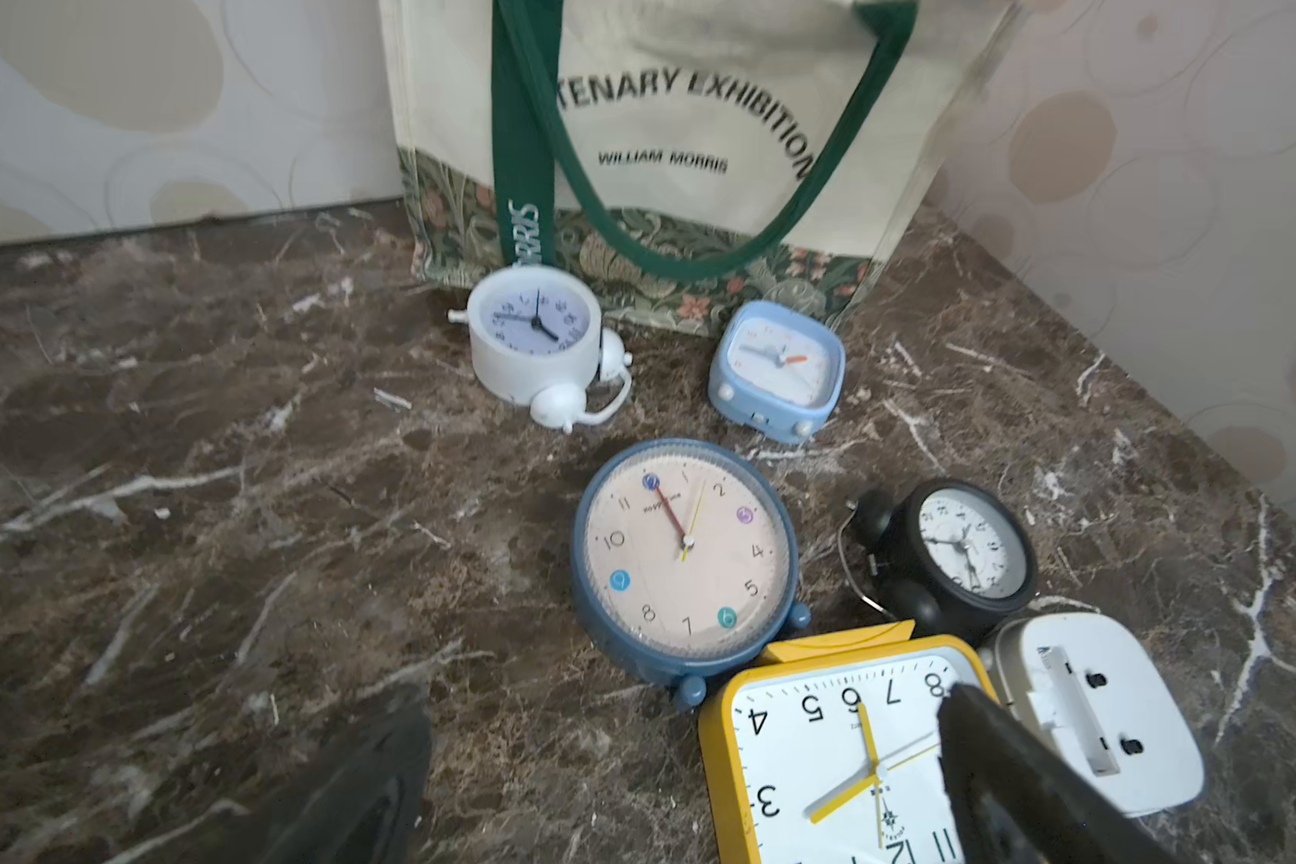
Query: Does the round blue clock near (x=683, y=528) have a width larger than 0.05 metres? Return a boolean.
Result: True
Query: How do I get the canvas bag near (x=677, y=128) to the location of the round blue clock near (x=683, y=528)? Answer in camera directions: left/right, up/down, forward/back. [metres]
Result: 0.003 to the right, 0.210 down and 0.003 back
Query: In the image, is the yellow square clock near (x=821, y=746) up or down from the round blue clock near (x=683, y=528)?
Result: down
